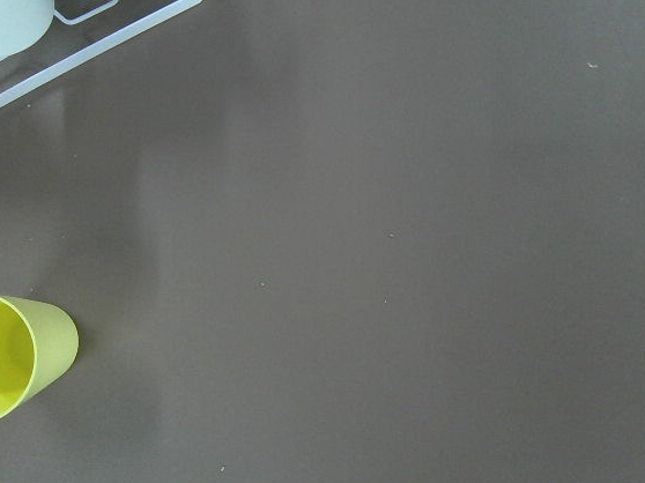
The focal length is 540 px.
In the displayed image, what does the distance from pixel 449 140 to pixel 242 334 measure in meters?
0.21

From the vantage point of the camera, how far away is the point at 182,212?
15.19 inches

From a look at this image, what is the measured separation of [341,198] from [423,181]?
6.1cm

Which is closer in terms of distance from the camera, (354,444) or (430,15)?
(354,444)

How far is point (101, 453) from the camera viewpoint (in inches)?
14.59

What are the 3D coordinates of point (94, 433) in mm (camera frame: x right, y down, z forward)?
(-159, 134, 371)

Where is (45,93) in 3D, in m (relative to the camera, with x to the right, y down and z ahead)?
(-0.203, -0.109, 0.389)

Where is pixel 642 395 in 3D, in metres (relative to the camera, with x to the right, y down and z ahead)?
(0.228, 0.110, 0.387)

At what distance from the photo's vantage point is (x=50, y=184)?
38.4 centimetres

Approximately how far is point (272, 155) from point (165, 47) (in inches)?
4.44

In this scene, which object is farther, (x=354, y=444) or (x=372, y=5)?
(x=372, y=5)

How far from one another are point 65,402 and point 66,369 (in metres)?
0.03

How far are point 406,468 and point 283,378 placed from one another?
10.6cm

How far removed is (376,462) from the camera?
1.236 feet

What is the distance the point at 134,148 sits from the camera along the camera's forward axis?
38.8cm

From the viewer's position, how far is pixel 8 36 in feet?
0.98

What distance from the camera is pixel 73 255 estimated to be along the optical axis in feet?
1.25

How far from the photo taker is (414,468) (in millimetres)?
378

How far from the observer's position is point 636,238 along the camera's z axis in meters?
0.40

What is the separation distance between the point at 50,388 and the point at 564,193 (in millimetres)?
394

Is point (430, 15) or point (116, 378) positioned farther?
point (430, 15)
